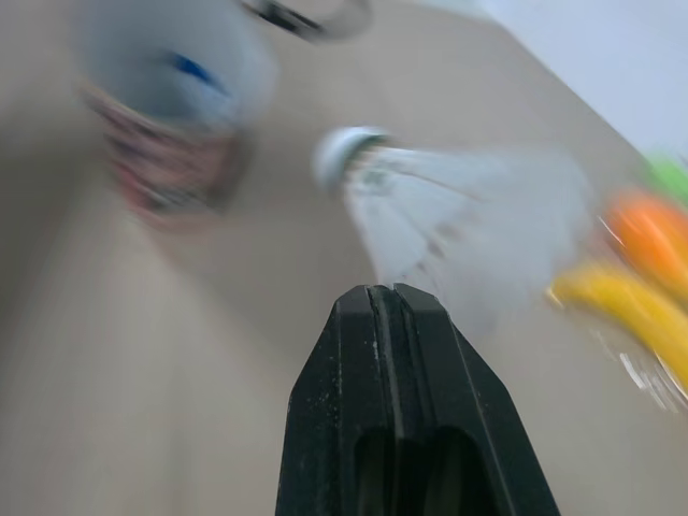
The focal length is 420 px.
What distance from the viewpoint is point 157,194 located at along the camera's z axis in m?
0.24

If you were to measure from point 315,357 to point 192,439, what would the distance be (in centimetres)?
16.1

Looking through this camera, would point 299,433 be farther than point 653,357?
No

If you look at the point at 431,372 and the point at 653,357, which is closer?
the point at 431,372

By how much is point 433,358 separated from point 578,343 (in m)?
0.32

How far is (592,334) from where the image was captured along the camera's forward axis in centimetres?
34.4

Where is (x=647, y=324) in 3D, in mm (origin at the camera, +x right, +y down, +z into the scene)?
(252, 55, 347)

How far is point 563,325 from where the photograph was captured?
33.8cm

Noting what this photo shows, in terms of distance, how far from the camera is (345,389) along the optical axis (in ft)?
0.20

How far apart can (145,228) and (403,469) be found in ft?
0.83

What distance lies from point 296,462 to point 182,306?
20.5 centimetres

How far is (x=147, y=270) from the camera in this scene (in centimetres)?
24.9

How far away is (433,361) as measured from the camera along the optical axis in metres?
0.07

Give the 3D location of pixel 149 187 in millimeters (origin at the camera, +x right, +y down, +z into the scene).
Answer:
(-109, -39, 231)

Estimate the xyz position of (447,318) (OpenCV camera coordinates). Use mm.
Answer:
(18, 11, 75)

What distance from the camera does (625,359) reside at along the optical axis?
33.8cm

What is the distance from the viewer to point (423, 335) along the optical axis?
0.07m

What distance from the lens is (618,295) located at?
0.35 metres

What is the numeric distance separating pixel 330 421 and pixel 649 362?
391mm

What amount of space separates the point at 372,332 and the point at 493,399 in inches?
0.84
